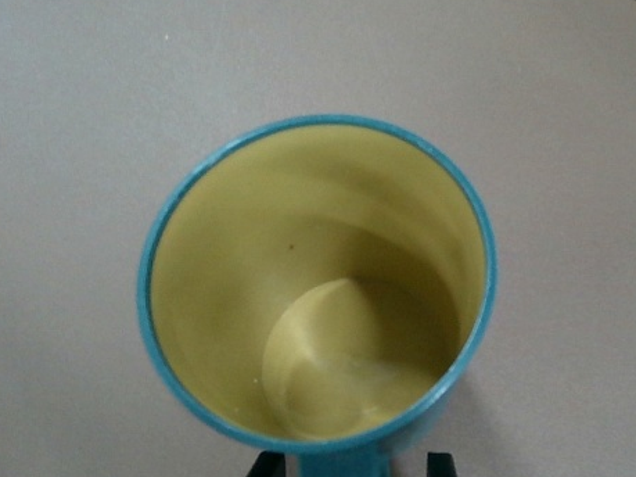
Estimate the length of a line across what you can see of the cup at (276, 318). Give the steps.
Actual span ≈ 7.4 cm
Opposite edges: (140, 263), (449, 389)
Apparent span = sqrt((449 - 140)^2 + (389 - 263)^2) = 334 px
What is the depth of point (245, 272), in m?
0.17
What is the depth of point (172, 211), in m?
0.13
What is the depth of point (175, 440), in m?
0.20
